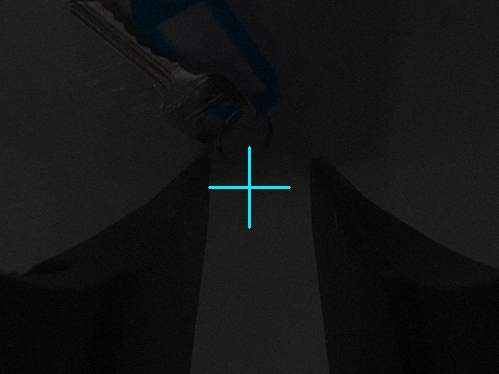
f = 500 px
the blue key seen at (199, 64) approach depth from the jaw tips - 1.1 cm
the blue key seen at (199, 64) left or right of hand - Left
